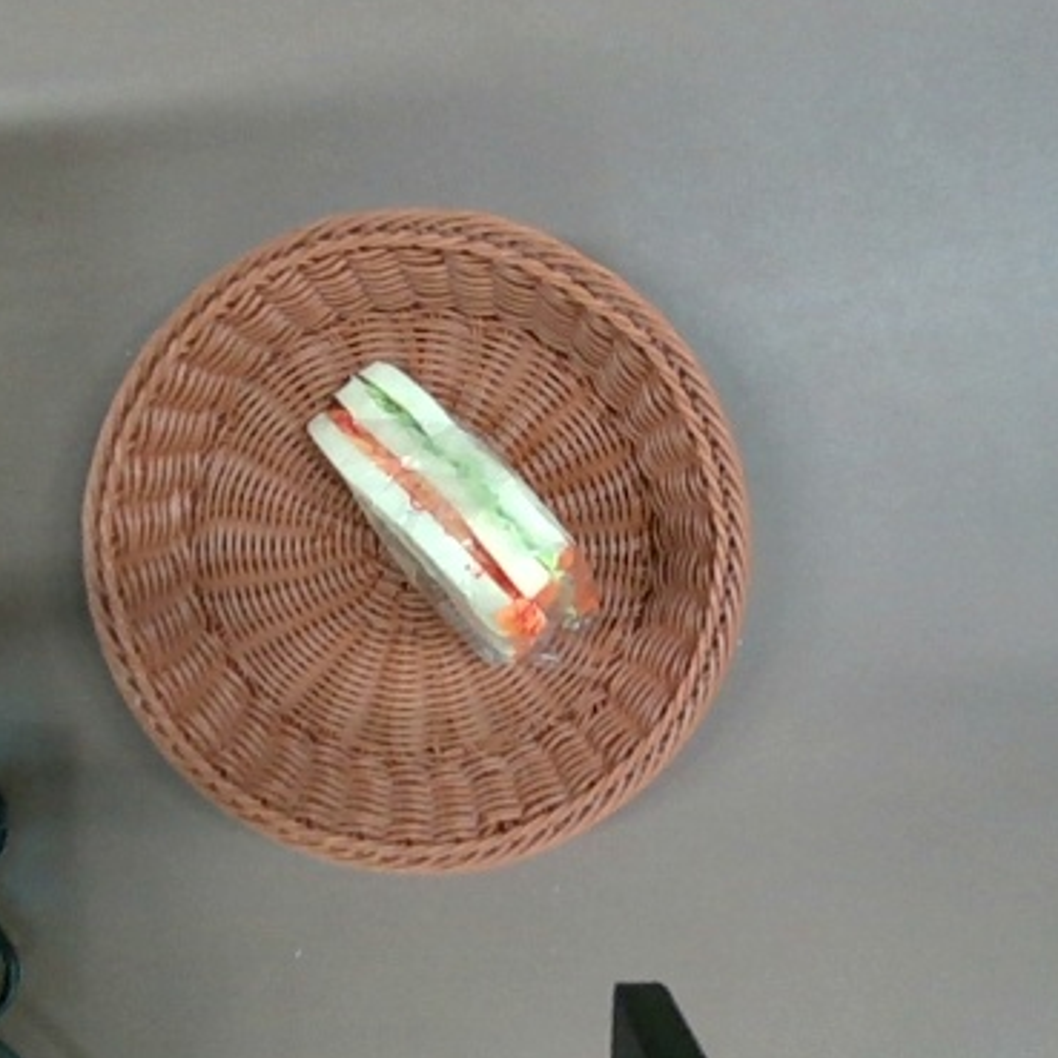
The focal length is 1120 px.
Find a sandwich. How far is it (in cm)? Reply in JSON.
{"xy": [451, 514], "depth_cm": 43.4}
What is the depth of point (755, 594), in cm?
54.0
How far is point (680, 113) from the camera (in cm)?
49.8
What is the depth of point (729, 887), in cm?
56.9
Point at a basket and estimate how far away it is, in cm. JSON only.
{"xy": [216, 695], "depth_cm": 53.5}
